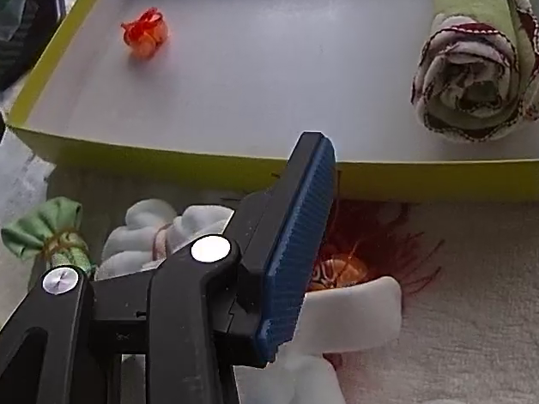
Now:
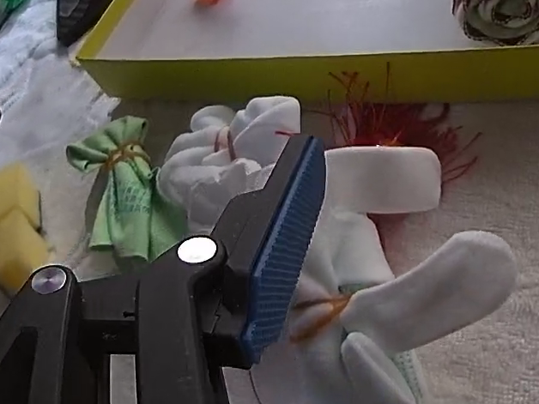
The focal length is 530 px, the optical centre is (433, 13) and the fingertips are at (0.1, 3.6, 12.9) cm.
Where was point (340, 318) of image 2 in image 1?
out of view
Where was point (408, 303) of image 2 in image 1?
out of view
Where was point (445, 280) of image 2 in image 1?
out of view
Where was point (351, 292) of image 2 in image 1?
out of view
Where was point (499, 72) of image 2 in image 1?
[465, 181]
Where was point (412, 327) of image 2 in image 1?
out of view
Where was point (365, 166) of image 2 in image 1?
[321, 309]
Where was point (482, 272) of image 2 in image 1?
out of view
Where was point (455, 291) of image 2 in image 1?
out of view
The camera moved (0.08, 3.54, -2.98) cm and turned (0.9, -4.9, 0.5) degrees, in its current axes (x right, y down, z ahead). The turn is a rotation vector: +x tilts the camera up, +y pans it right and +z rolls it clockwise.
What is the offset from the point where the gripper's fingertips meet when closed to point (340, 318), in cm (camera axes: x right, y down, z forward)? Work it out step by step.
Same point in image 1: out of view, so can't triangulate
Depth by eye ≈ 12.3 cm
Right of the camera ≈ -2.5 cm
Down from the camera ≈ 8.2 cm
From the fingertips = (right, down, depth) - fingertips = (-2.5, 8.2, 12.3) - (0.1, 3.6, 12.9) = (-2.6, 4.6, -0.6) cm
If I closed now, would that point be between the fingertips? no
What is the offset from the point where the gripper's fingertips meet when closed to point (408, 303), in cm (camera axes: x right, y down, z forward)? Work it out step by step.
Same point in image 1: out of view, so can't triangulate
Depth by eye ≈ 11.7 cm
Right of the camera ≈ -0.6 cm
Down from the camera ≈ 7.2 cm
From the fingertips = (right, down, depth) - fingertips = (-0.6, 7.2, 11.7) - (0.1, 3.6, 12.9) = (-0.7, 3.6, -1.2) cm
If I closed now, would that point be between the fingertips? no
